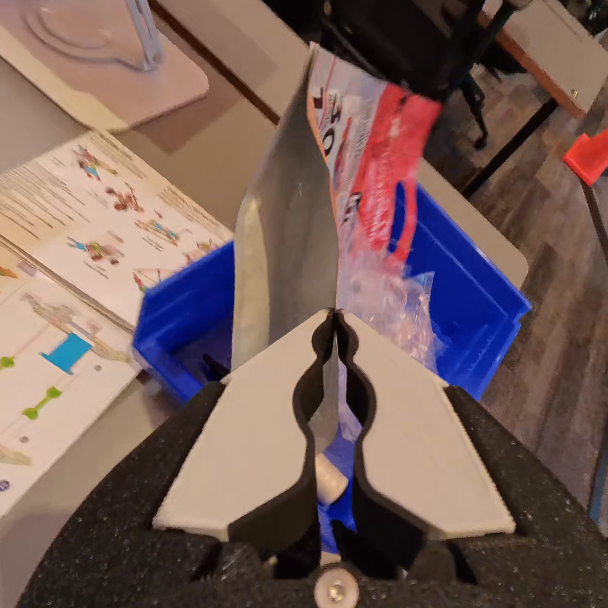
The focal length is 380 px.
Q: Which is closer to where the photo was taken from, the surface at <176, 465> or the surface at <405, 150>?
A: The surface at <176, 465>.
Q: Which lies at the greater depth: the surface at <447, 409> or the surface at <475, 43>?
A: The surface at <475, 43>.
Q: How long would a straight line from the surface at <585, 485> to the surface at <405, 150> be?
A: About 1.824 m.
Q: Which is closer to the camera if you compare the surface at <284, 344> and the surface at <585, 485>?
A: The surface at <284, 344>.
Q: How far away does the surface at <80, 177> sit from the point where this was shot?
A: About 0.376 m.
